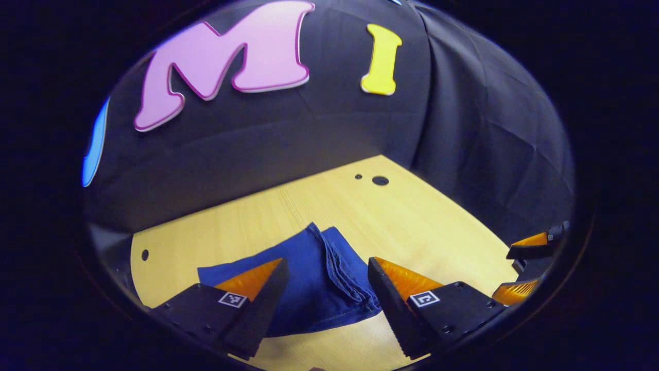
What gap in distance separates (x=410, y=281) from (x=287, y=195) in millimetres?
369

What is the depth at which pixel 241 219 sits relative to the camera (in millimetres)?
348

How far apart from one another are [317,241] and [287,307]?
0.160m

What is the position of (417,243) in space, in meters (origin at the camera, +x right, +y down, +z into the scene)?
(0.188, 0.134, 0.297)

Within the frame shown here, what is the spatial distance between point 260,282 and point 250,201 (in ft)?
1.119

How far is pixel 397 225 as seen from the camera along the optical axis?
341 millimetres

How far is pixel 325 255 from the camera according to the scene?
283mm

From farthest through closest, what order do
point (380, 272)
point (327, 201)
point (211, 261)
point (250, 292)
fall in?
point (327, 201)
point (211, 261)
point (380, 272)
point (250, 292)

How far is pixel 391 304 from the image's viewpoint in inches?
2.91

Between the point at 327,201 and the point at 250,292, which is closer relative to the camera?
the point at 250,292

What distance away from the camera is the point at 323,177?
1.559 ft

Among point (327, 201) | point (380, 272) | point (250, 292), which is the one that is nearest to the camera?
point (250, 292)

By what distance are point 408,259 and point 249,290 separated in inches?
11.46

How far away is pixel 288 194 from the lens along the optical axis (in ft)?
1.368

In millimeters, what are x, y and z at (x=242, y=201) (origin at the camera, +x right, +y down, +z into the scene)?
(-230, 40, 394)

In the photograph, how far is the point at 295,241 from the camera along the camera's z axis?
1.018 ft

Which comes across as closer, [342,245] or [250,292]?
[250,292]

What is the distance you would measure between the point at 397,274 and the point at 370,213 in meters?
0.272

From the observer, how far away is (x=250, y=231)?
1.067 ft

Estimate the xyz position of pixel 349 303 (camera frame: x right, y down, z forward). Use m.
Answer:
(0.033, 0.211, 0.203)

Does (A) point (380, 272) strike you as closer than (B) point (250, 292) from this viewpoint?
No

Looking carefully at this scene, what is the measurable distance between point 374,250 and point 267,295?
0.253 metres

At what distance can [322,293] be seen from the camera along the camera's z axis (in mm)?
225
